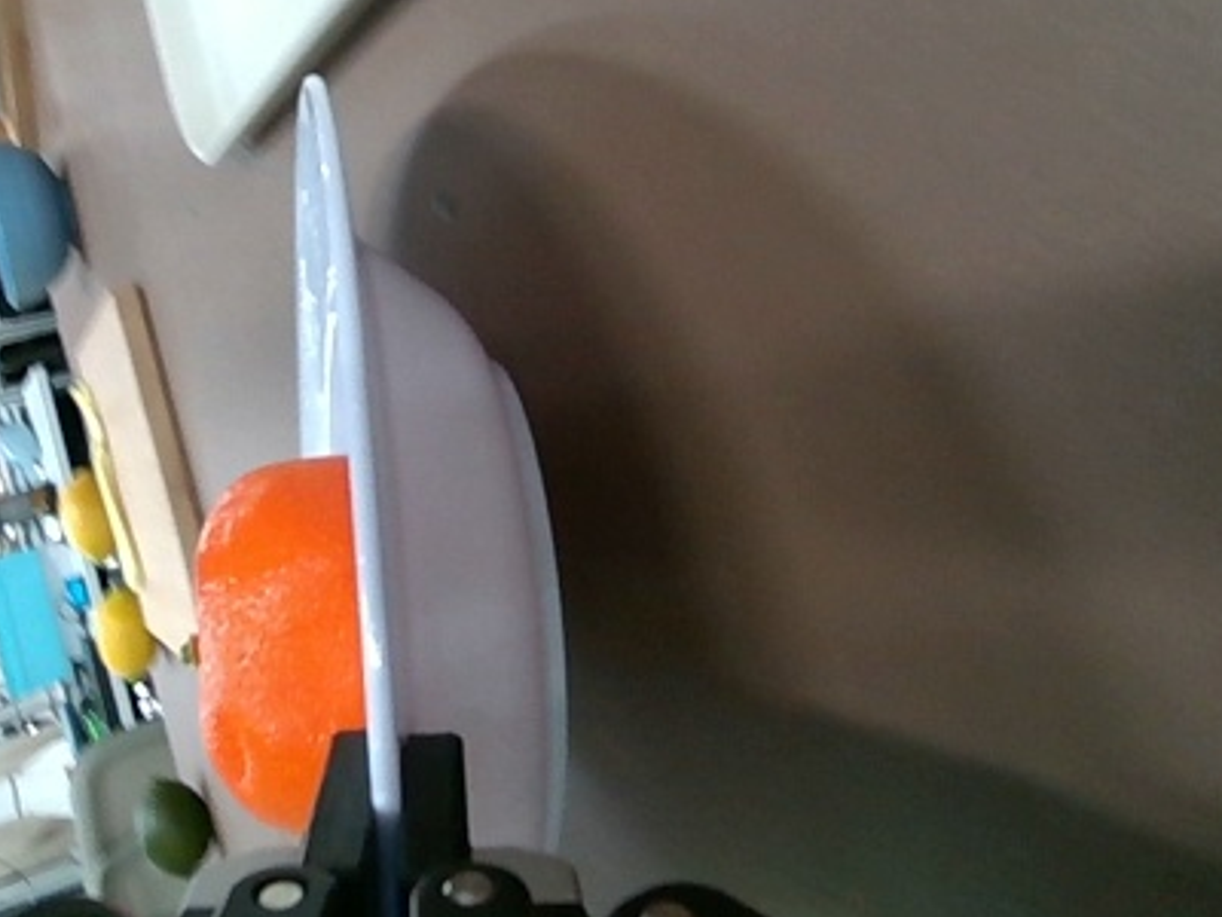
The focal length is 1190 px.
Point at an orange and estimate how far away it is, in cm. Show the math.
Position in the image: (273, 557)
Edges: (275, 466), (284, 827)
Apparent size = √((284 − 275)² + (827 − 466)²) = 361 px
Physical size ≈ 6.1 cm
Distance = focal length × physical size / apparent size = 1190 × 6.1 / 361 = 20.1 cm
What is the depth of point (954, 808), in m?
0.159
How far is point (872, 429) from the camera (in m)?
0.157
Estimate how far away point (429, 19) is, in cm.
25.2
